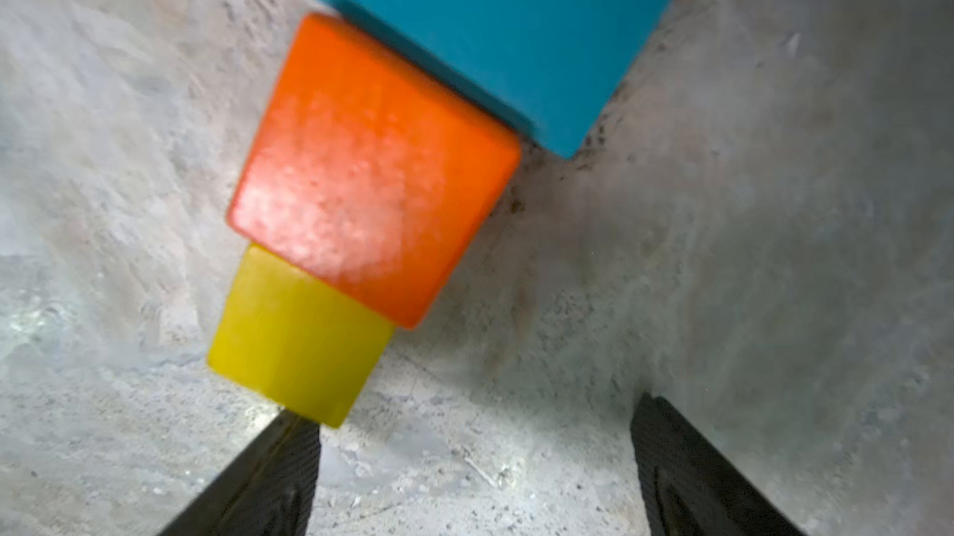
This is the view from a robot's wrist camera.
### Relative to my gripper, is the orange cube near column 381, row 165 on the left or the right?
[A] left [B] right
A

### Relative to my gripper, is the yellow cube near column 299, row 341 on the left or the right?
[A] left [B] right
A

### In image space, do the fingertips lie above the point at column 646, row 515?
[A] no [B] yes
B

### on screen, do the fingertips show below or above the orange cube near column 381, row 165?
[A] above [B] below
B

